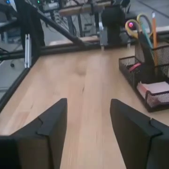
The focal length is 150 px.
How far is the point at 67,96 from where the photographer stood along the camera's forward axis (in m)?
0.431

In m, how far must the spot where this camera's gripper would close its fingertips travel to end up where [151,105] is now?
0.281

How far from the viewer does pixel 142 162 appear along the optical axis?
68mm

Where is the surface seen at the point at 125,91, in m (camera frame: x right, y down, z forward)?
(0.111, 0.018, 0.423)

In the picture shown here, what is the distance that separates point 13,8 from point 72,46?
0.998 feet

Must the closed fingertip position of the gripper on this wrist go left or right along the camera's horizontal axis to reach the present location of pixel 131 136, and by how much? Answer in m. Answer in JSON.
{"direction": "right", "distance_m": 0.020}

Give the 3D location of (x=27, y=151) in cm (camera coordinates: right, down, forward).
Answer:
(-1.6, 1.9, 4.2)

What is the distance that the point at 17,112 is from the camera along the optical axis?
39.9 cm

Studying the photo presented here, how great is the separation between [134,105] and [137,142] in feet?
1.041

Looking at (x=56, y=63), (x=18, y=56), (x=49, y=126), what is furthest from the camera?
(x=18, y=56)

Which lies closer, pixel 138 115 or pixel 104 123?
pixel 138 115

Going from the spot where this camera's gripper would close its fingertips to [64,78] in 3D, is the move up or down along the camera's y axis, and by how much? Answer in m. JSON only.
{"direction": "up", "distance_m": 0.040}

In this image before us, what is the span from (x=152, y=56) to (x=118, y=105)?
35.3cm

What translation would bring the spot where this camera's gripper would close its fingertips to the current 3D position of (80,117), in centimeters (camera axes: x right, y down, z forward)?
(-1.4, 6.0, 25.1)

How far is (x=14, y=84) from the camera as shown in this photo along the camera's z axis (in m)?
0.514

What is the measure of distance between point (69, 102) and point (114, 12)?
41.3cm

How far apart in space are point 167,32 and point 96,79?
16.21 inches

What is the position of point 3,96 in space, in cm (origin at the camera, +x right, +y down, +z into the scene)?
(-25.4, 3.9, 45.6)

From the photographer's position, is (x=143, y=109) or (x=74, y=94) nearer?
(x=143, y=109)

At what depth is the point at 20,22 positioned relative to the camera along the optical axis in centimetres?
63.6

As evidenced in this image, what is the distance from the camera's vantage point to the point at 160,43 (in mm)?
414

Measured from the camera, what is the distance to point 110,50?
2.167 ft

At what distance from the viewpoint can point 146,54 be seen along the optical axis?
411 millimetres

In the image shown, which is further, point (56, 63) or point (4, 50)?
point (4, 50)

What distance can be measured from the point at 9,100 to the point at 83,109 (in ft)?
0.774

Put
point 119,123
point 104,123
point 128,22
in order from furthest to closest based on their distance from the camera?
point 128,22 > point 104,123 > point 119,123

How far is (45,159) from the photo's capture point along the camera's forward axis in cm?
6.1
